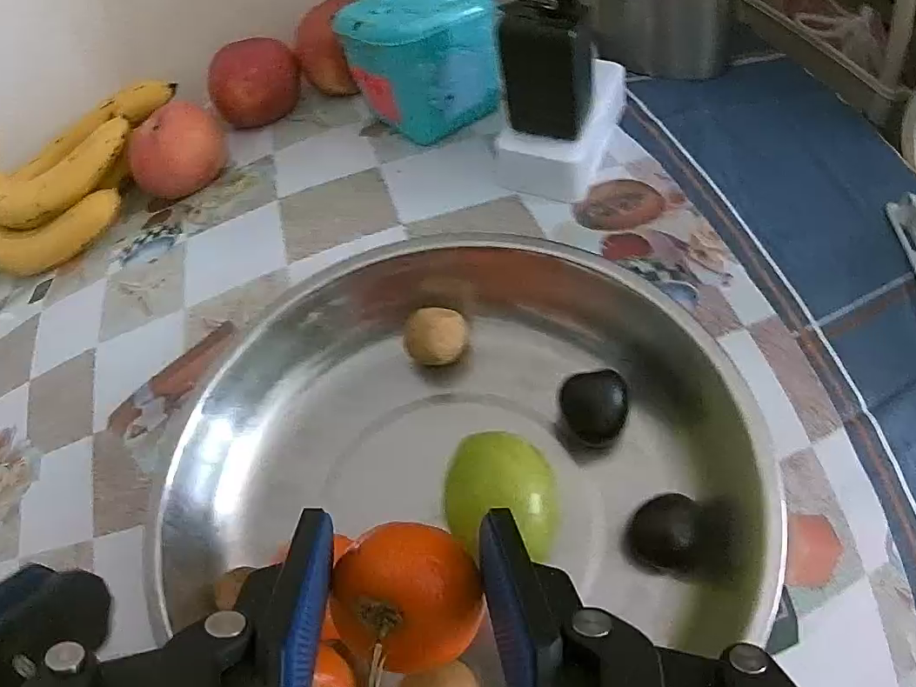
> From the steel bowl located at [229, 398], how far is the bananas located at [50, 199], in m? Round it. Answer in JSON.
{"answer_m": 0.26}
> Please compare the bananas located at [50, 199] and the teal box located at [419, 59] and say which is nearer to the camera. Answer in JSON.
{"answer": "teal box"}
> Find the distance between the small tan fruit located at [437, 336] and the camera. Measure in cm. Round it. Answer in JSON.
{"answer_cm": 22}
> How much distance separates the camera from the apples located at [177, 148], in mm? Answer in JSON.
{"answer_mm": 308}
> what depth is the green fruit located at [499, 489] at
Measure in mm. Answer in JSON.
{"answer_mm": 165}
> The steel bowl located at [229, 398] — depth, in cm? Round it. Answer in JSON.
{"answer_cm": 22}
